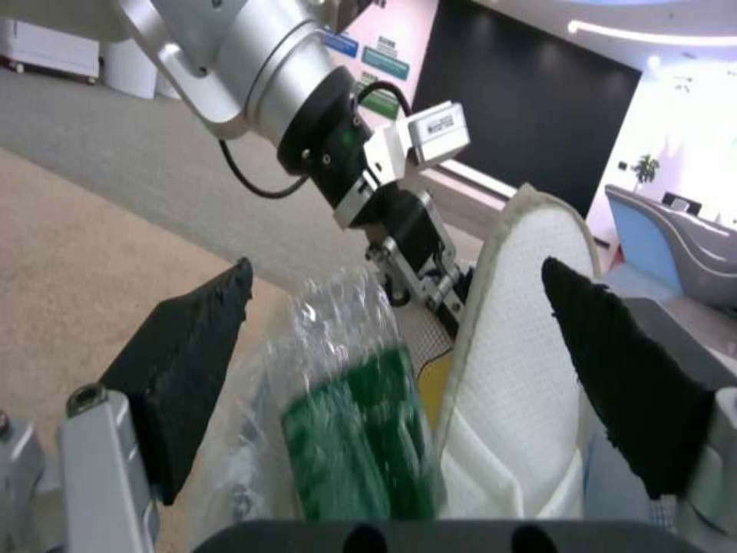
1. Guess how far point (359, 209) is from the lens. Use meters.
Approximately 0.231 m.
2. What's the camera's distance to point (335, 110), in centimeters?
22.9 cm from the camera.
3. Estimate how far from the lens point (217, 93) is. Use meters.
Point (217, 93) sits about 0.228 m away.
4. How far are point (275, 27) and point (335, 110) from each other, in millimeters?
My estimate is 48 mm.
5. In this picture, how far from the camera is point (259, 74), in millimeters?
Point (259, 74) sits about 222 mm away.
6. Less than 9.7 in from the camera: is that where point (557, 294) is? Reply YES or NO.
YES
